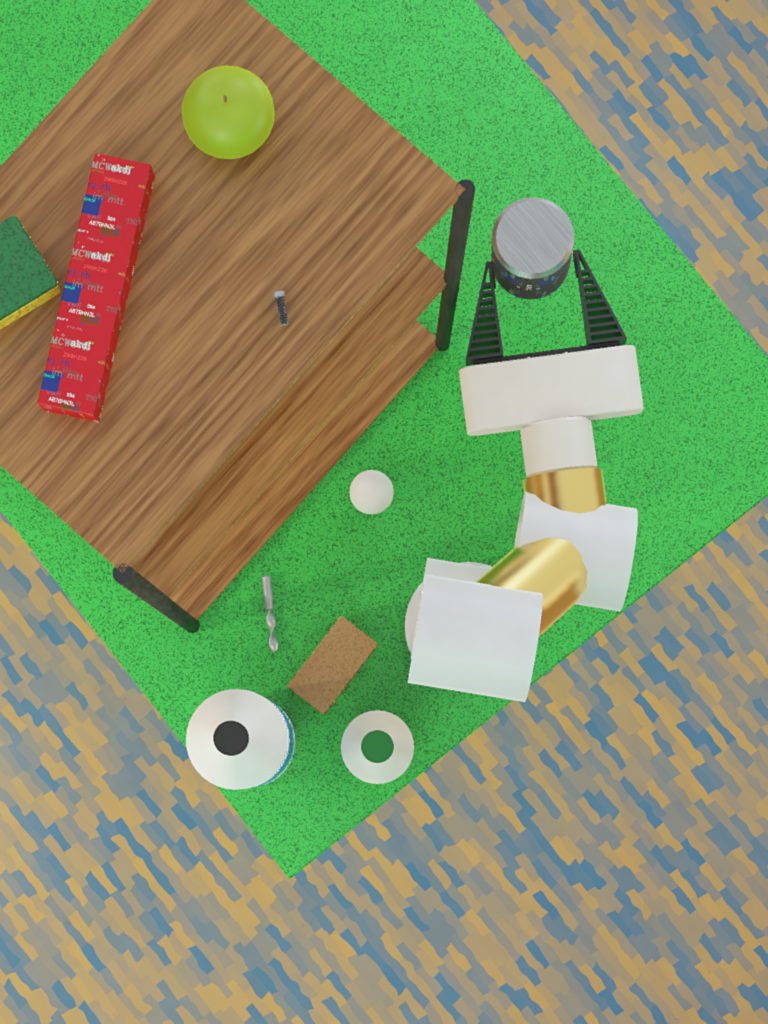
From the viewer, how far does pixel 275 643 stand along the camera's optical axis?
91.14 inches

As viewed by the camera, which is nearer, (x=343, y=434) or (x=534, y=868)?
(x=343, y=434)

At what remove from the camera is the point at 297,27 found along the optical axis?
2388 millimetres

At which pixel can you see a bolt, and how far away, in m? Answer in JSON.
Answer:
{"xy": [281, 306], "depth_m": 1.704}

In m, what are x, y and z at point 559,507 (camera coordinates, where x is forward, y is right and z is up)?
(2.109, 0.157, 0.004)

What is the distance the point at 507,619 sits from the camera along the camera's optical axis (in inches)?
78.51

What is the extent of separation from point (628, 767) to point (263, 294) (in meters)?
1.519

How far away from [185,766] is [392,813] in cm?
27.8

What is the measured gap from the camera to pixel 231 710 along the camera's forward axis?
2.046 metres

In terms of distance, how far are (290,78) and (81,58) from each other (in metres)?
0.710

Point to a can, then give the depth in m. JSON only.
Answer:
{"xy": [532, 248], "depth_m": 2.113}

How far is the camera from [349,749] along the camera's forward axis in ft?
7.143

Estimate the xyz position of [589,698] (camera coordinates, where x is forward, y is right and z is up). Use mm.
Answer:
(3100, 270, -245)

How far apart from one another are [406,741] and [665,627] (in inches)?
39.18

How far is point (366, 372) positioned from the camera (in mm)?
2024

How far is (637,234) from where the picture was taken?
7.761 ft

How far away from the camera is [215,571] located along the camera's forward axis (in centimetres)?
232.0

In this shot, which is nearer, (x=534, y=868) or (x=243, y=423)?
(x=243, y=423)

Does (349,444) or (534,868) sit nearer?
(349,444)
